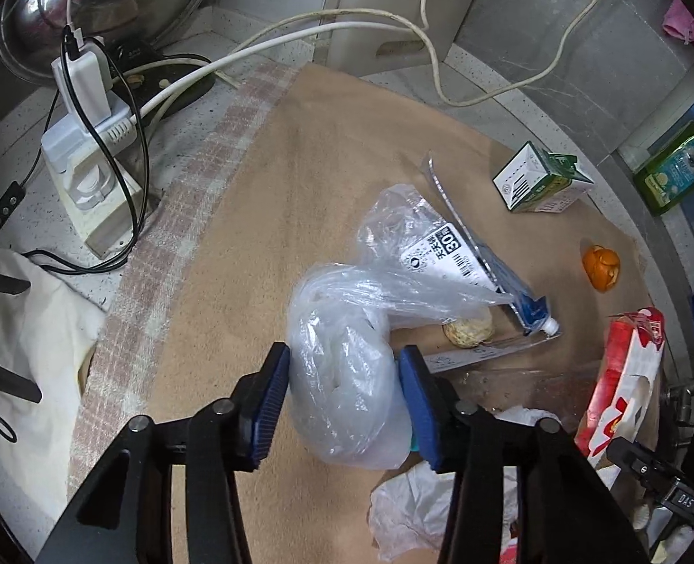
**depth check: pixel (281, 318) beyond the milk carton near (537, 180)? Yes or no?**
no

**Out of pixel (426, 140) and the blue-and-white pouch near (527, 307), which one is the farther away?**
pixel (426, 140)

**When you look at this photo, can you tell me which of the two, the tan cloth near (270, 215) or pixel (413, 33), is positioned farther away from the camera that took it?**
pixel (413, 33)

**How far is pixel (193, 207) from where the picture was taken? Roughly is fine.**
approximately 17 cm

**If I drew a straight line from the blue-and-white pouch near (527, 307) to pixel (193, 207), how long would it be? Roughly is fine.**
approximately 24 cm

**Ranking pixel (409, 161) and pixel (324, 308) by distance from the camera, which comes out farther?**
pixel (409, 161)

